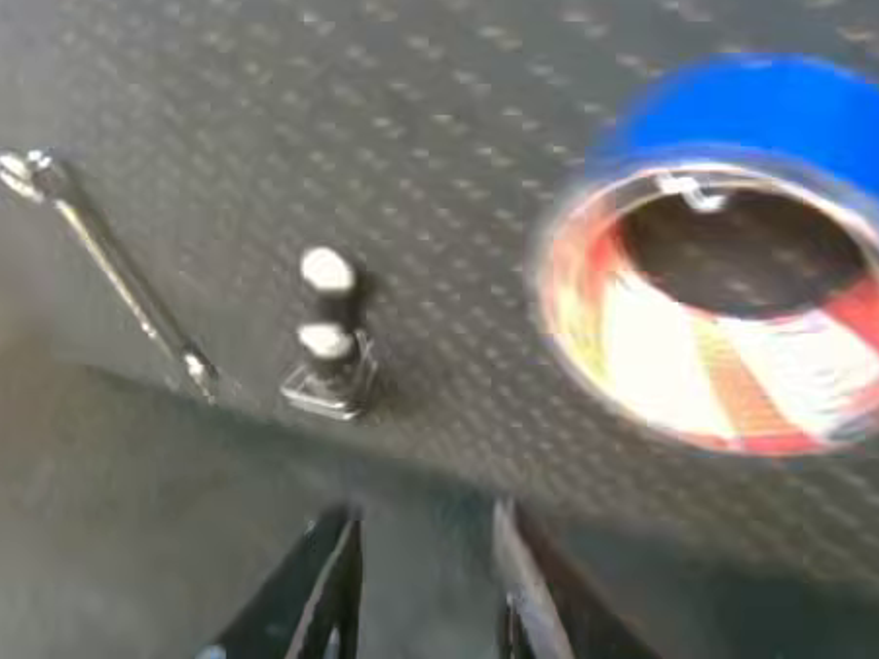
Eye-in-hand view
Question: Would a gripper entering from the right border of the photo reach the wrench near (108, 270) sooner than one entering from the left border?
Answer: no

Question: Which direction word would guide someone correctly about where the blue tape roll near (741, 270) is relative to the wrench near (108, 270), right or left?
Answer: right

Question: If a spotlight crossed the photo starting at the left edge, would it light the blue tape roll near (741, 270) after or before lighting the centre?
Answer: after

